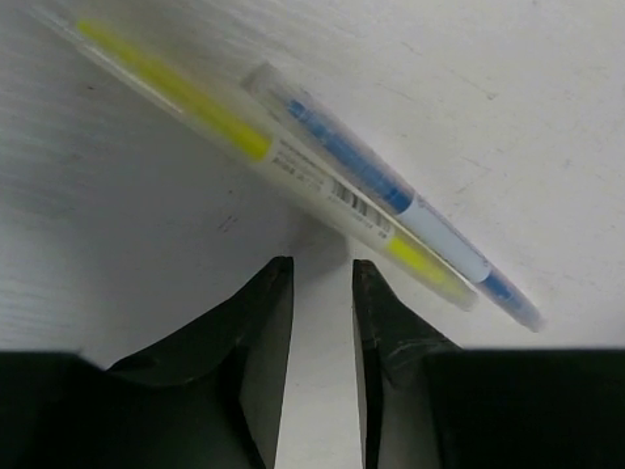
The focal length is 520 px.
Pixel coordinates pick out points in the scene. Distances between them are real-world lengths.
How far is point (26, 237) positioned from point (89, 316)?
0.03 m

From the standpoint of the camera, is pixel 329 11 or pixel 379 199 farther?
pixel 379 199

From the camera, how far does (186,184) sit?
12.9 centimetres

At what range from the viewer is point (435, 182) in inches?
5.83

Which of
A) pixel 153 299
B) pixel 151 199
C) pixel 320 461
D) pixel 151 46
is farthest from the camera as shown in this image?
pixel 320 461

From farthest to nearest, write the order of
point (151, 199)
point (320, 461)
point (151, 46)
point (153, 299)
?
point (320, 461) → point (153, 299) → point (151, 199) → point (151, 46)

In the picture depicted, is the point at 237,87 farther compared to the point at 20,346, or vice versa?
the point at 20,346

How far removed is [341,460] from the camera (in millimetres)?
251

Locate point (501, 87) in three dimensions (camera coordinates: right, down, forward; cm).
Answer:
(5.0, -3.9, 13.1)

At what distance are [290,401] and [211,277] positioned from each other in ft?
0.26

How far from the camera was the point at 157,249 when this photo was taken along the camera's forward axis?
5.53 inches

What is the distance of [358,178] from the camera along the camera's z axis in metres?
0.14

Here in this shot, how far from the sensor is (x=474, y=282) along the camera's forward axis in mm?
181

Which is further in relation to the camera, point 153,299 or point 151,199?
point 153,299

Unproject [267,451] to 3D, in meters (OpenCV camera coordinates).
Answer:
(-0.010, 0.048, 0.117)

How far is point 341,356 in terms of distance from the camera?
7.62 inches

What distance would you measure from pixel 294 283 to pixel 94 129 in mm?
74

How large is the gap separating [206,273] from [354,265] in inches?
1.68

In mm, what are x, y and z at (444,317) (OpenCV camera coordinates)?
(50, 31, 193)

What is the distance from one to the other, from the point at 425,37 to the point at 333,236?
62mm

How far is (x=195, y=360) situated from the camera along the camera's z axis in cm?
7.7

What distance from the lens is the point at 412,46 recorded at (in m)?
0.12

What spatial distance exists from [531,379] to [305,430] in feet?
0.67
